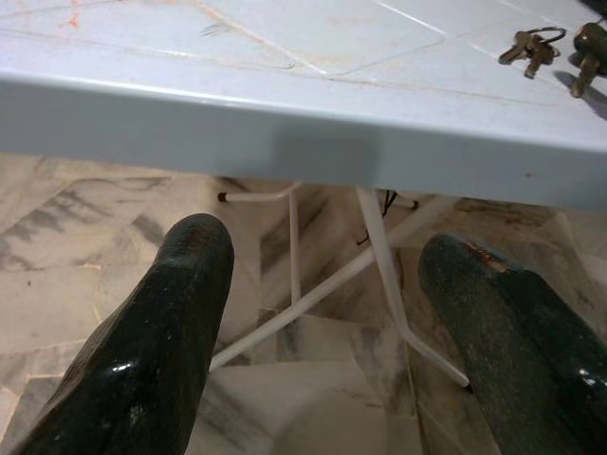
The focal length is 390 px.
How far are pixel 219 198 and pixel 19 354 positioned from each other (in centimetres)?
53.8

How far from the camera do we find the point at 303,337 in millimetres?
854

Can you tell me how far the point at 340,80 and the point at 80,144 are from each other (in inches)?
4.70

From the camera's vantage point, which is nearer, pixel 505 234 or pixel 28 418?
pixel 28 418

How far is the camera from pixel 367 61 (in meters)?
0.20

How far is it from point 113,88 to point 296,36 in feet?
0.32

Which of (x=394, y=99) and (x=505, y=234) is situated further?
(x=505, y=234)

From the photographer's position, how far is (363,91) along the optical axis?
7.06 inches

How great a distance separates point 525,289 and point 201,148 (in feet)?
0.45

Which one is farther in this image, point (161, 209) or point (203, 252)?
point (161, 209)

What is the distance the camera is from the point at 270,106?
6.31 inches

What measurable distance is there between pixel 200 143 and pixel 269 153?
1.18 inches

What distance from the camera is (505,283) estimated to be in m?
0.07

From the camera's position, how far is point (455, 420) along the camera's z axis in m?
0.81

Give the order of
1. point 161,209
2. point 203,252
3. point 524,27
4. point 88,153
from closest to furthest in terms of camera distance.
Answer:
1. point 203,252
2. point 88,153
3. point 524,27
4. point 161,209

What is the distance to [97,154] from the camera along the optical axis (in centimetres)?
16.9

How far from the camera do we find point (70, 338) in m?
0.78

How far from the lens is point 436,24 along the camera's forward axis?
9.61 inches

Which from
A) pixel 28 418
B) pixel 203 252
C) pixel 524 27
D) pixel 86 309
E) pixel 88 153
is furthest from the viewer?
pixel 86 309

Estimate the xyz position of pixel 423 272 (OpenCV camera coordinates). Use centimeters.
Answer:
(3.2, 1.3, 10.6)

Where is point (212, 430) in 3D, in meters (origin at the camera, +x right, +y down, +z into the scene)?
(-0.181, 0.399, 0.745)

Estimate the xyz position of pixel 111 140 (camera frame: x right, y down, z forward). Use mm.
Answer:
(-83, -36, 164)

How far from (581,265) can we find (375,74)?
120.8 cm
